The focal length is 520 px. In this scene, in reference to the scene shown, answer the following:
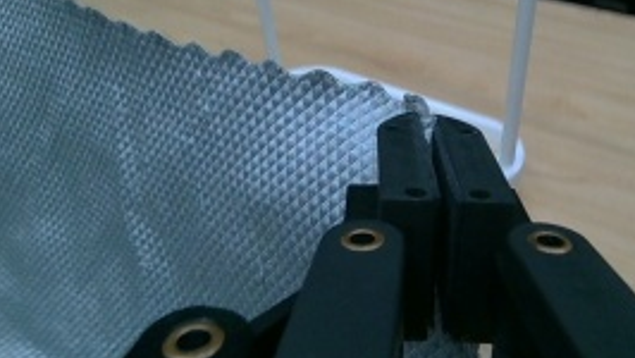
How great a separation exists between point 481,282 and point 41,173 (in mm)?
171

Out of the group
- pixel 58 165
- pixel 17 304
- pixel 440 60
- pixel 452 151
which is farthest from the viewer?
pixel 440 60

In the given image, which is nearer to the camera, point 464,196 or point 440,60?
point 464,196

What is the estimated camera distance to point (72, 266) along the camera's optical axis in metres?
0.20

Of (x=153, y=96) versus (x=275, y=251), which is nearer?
(x=275, y=251)

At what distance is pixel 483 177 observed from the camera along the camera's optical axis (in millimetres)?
81

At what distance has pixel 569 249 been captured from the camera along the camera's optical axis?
0.07 meters

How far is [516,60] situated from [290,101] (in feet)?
0.41

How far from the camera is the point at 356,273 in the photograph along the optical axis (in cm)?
6.5

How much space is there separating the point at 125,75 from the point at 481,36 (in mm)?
318

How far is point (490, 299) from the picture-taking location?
78 millimetres

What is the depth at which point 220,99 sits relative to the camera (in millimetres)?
148

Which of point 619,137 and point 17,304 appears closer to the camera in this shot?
point 17,304

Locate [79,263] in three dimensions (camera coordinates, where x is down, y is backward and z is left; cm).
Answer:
(2.9, -19.6, 8.2)

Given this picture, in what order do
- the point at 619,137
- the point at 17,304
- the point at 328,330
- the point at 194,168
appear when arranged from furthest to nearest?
the point at 619,137
the point at 17,304
the point at 194,168
the point at 328,330

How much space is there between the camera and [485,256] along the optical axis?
0.251ft

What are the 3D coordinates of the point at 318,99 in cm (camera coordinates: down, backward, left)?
(-2.0, -12.8, -0.1)

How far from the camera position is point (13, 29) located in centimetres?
19.2

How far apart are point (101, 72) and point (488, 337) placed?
14.9cm

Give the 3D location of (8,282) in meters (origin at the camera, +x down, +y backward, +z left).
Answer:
(0.039, -0.215, 0.116)

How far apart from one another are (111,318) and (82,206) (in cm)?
4.0

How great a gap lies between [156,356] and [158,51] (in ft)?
0.41

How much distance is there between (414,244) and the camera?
0.257ft
